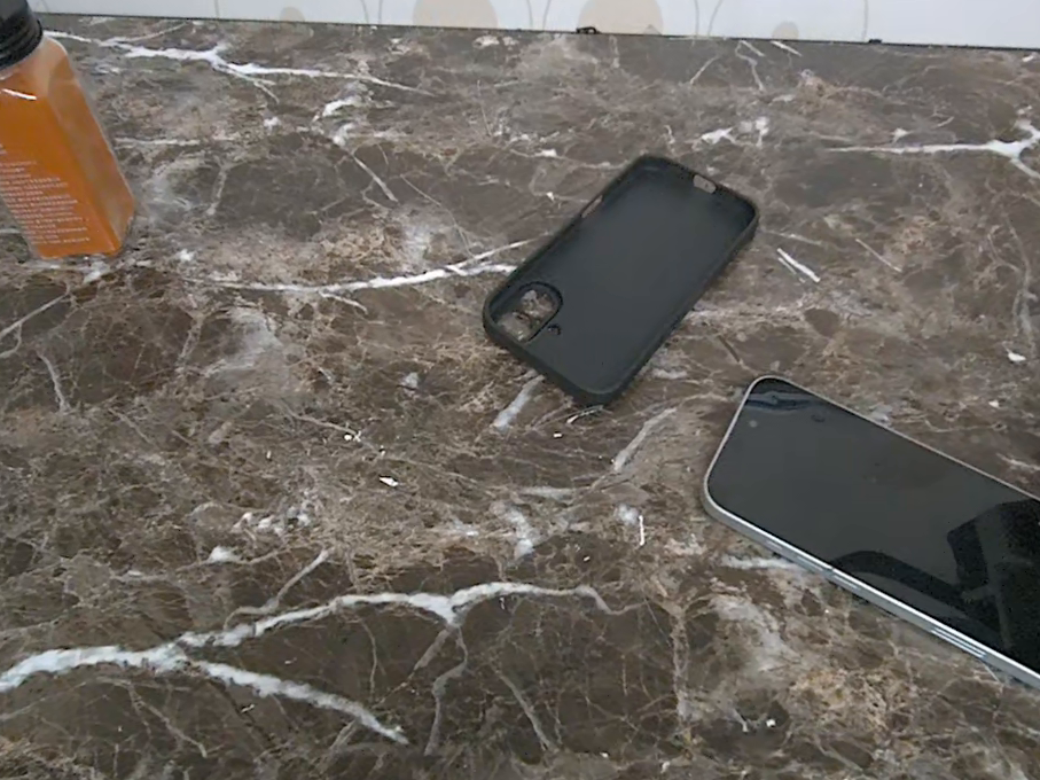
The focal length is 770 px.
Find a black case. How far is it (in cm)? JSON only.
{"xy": [632, 257], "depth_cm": 37.6}
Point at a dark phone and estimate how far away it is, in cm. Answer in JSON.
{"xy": [915, 530], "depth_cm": 29.4}
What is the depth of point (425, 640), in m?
0.28
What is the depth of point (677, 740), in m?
0.26
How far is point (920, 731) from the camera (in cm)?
26.3
